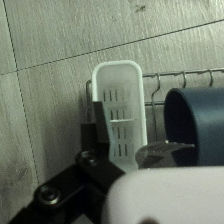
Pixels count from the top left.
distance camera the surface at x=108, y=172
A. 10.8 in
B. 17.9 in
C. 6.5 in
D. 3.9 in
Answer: D
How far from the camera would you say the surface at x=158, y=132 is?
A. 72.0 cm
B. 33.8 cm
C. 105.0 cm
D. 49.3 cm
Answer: B
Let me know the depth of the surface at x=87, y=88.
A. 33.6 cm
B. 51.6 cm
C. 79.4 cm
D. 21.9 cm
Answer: A
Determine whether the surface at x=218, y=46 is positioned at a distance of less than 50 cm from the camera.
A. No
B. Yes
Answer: B
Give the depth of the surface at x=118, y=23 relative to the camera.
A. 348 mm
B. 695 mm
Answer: A
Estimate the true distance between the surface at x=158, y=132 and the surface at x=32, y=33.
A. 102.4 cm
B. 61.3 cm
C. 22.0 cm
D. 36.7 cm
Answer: C
